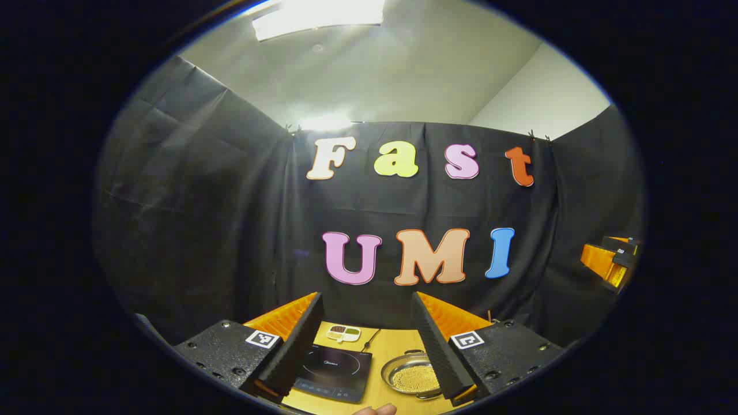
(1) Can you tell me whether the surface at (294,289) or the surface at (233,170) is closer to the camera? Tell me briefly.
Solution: The surface at (233,170), it seems.
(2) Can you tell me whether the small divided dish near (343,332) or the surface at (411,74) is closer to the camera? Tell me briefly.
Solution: The small divided dish near (343,332), it seems.
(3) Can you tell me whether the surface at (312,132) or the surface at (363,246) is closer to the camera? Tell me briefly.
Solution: The surface at (363,246), it seems.
